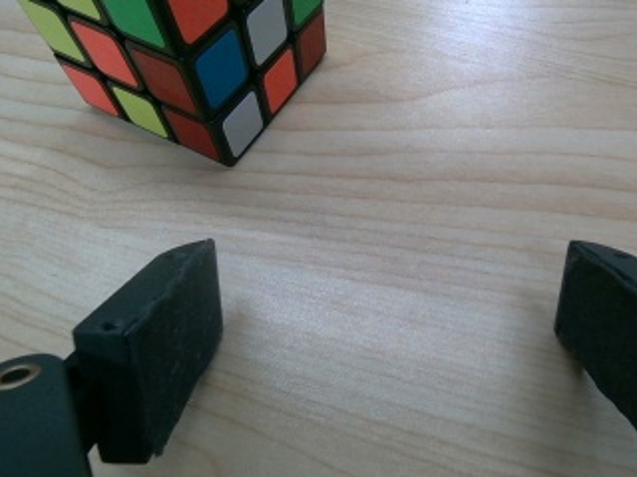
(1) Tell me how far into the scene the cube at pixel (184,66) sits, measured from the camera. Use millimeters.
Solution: 97 millimeters
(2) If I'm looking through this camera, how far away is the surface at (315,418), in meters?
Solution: 0.094 meters
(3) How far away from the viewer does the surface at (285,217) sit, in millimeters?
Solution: 119 millimeters
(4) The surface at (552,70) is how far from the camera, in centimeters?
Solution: 14.0 centimeters
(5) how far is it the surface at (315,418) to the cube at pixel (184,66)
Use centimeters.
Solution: 8.2 centimeters
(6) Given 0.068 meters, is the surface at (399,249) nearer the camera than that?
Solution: no
